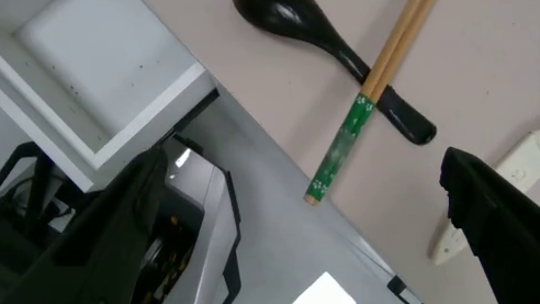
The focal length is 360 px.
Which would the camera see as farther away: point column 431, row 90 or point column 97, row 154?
Point column 97, row 154.
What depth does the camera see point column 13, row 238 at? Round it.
0.40m.
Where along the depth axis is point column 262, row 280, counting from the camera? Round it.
0.94m.
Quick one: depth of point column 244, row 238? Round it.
0.93m.
